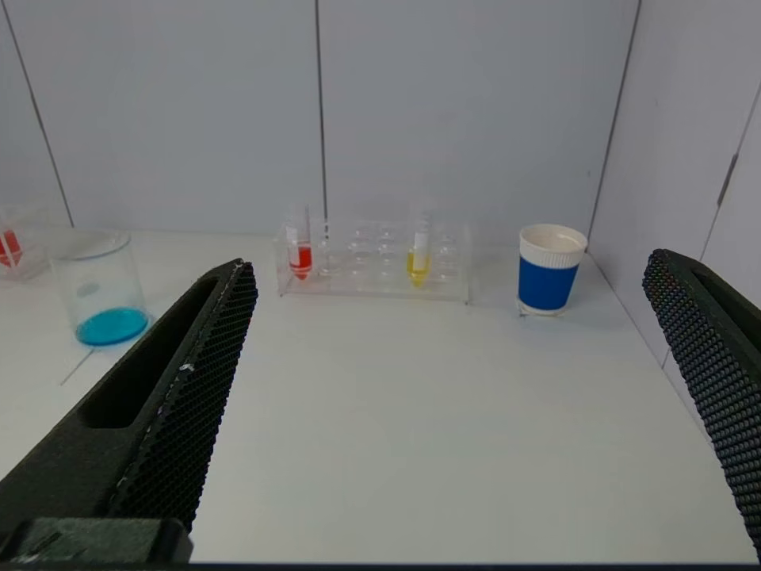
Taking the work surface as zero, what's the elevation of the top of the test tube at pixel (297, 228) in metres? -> Around 0.102 metres.
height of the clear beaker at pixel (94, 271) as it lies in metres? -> Around 0.103 metres.
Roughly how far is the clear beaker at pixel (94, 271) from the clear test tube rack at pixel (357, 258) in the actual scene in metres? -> Around 0.315 metres.
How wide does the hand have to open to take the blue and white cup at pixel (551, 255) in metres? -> Around 0.064 metres.
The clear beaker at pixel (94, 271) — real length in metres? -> Around 0.126 metres.
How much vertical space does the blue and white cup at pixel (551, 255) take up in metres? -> Around 0.088 metres.
